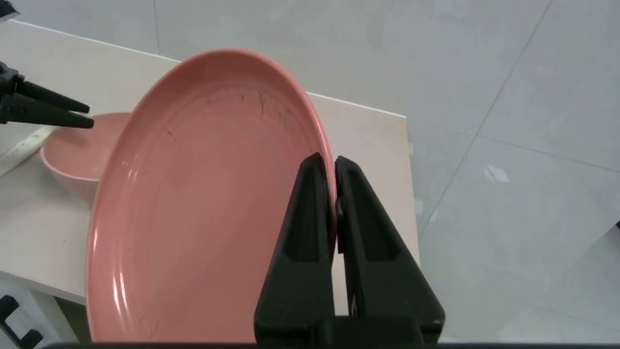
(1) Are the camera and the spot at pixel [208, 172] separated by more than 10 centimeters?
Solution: yes
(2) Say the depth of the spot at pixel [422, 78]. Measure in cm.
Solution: 67.2 centimeters
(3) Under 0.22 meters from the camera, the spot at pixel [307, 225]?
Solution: yes
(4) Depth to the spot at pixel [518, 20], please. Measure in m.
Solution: 0.565 meters
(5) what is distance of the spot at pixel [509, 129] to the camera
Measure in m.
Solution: 0.697 meters
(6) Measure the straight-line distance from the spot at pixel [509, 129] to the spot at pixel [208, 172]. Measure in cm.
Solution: 73.7 centimeters
